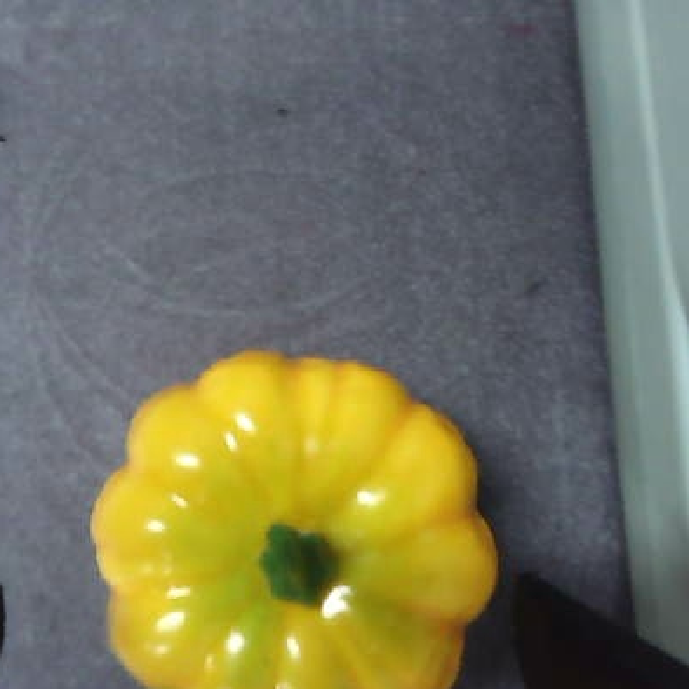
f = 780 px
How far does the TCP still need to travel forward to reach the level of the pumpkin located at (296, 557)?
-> 1.5 cm
